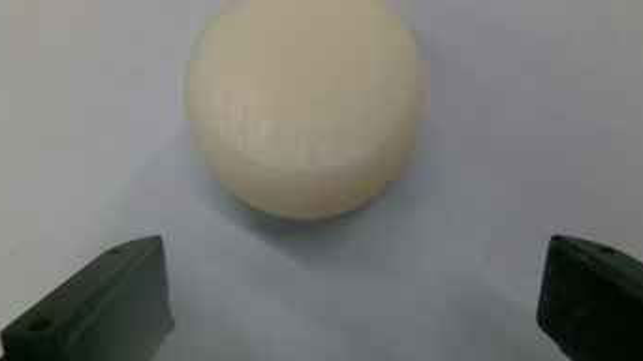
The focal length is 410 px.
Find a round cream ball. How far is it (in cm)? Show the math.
Pixel: (305, 104)
Opposite edges: (187, 109), (422, 109)
Apparent size = 422 - 187 = 235 px
True size: about 6.1 cm
Depth = focal length * true size / apparent size = 410 * 6.1 / 235 = 10.6 cm
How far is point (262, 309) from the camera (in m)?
0.129
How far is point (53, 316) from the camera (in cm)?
6.1
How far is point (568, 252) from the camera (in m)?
0.081
